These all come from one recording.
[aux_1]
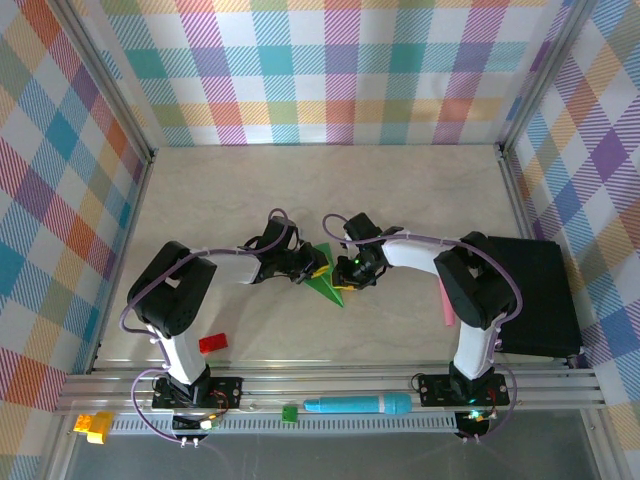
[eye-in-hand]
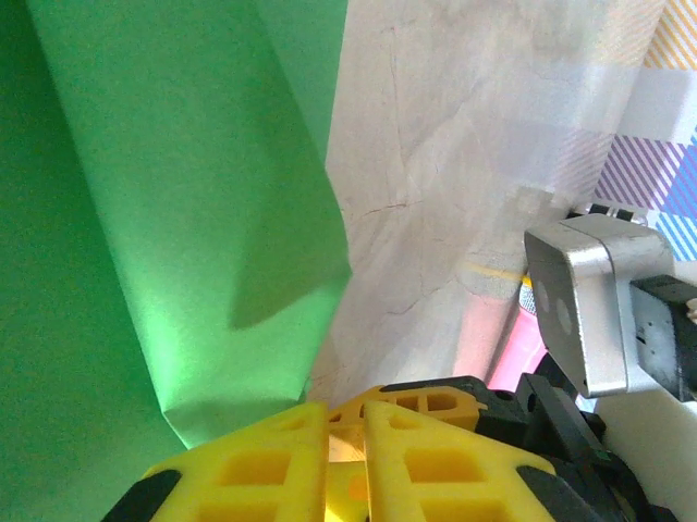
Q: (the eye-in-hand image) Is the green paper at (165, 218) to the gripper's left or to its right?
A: Pretty sure it's left.
